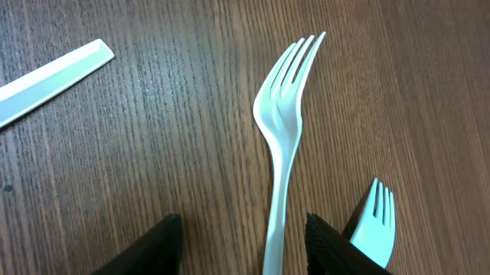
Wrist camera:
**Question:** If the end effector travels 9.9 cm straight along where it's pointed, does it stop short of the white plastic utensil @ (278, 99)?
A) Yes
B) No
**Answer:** B

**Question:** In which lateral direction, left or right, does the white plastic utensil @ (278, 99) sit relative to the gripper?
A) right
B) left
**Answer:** A

